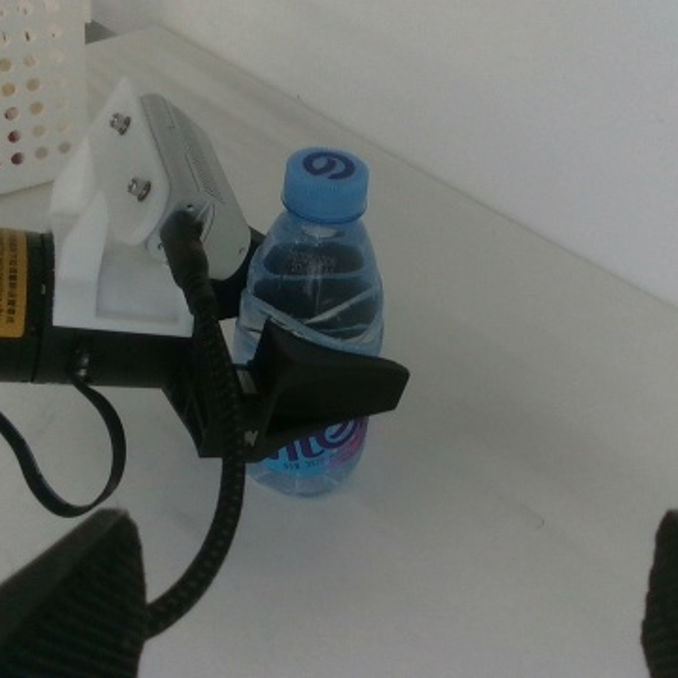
[request] Calculate the end-effector-frame translation, excluding approach, that aligns the gripper with the yellow warning sticker at x=2, y=243.
A) left: 127 millimeters / up: 1 millimeter B) right: 127 millimeters / up: 1 millimeter
[reply] A
[request] Distance the end effector must still advance to draw level with the yellow warning sticker at x=2, y=243?
A) 39 millimeters B) 84 millimeters C) 18 millimeters D) 181 millimeters
[reply] D
[request] Sighting down the gripper, is the bottle at x=311, y=292 within 20 millimeters of that line?
A) No B) Yes
[reply] A
